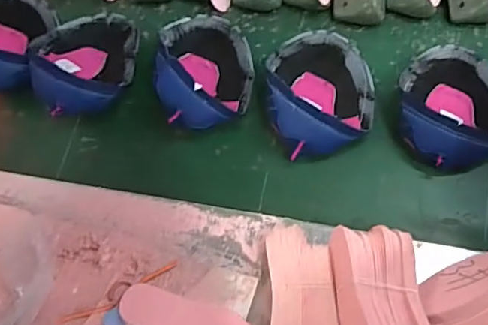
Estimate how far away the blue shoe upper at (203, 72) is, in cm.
69.2
